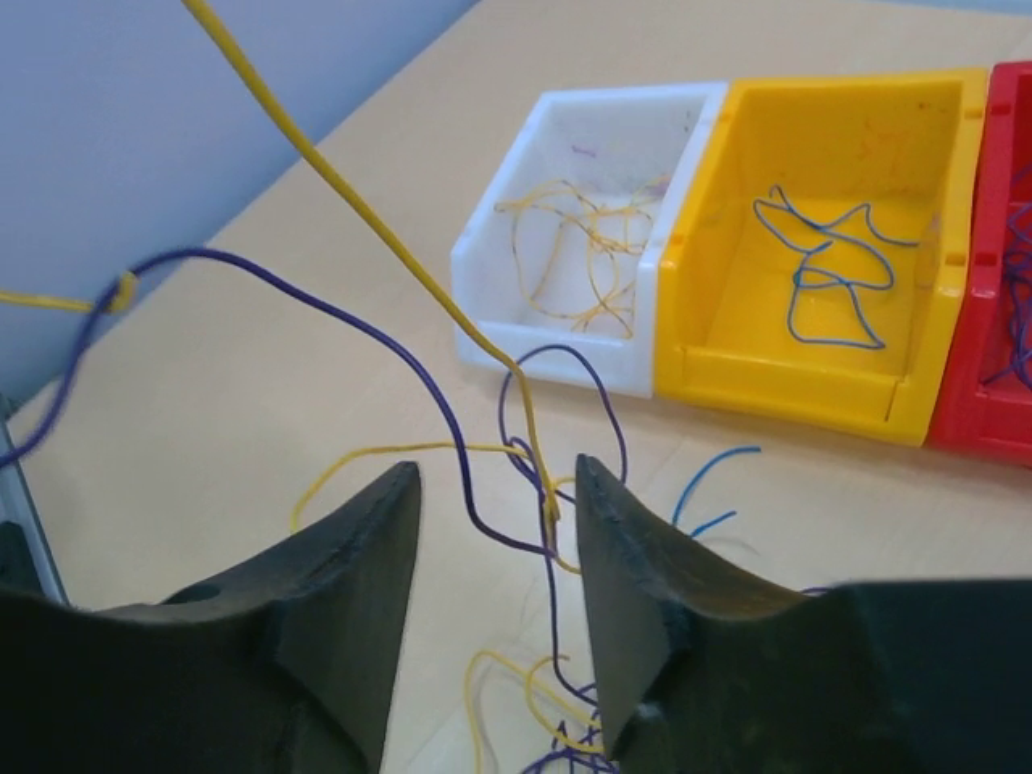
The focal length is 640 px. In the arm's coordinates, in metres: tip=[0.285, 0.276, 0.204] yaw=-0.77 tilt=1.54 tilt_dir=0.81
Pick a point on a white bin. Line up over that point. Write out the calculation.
White bin: pixel (624, 145)
Where the gripper would land: (644, 667)
Error right in the picture ≈ 0.039 m, ignoring height (the point only appears left of the landing spot because of the viewpoint)
Error up in the picture ≈ 0.298 m
Picture right, in the arm's axes = (cos(yaw), sin(yaw)) = (cos(-0.77), sin(-0.77)) = (0.718, -0.696)
Picture up, in the arm's axes = (-sin(yaw), cos(yaw)) = (0.696, 0.718)
Move = error right * picture right + error up * picture up = 0.039 * (0.718, -0.696) + 0.298 * (0.696, 0.718) = (0.235, 0.187) m
New position = tip + move = (0.285, 0.276) + (0.235, 0.187) = (0.520, 0.463) m
Length of the move = sqrt(0.235^2 + 0.187^2) = 0.300 m
Lined up to begin with (within 0.02 m)? 0.300 >= 0.02, so no
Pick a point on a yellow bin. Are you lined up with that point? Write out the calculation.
Yellow bin: pixel (747, 331)
Where the gripper would land: (644, 667)
Error right in the picture ≈ 0.082 m
Error up in the picture ≈ 0.163 m
Picture right, in the arm's axes = (cos(yaw), sin(yaw)) = (cos(-0.77), sin(-0.77)) = (0.718, -0.696)
Picture up, in the arm's axes = (-sin(yaw), cos(yaw)) = (0.696, 0.718)
Move = error right * picture right + error up * picture up = 0.082 * (0.718, -0.696) + 0.163 * (0.696, 0.718) = (0.172, 0.060) m
New position = tip + move = (0.285, 0.276) + (0.172, 0.060) = (0.457, 0.336) m
Length of the move = sqrt(0.172^2 + 0.060^2) = 0.182 m
Lined up (within 0.02 m)? 0.182 >= 0.02, so no
